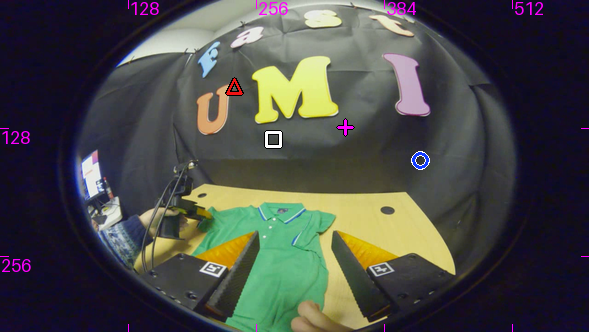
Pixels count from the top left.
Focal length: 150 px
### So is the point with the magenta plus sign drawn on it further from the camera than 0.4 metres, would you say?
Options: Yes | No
Yes

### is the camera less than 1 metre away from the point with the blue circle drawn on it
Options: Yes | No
Yes

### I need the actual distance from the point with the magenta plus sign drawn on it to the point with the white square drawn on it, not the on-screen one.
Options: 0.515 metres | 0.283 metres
0.283 metres

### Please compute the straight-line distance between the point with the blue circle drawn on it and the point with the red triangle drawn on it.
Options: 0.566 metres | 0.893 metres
0.893 metres

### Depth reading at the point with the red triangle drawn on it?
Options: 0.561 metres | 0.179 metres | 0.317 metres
0.561 metres

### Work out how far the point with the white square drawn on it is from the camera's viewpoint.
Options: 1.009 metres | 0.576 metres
0.576 metres

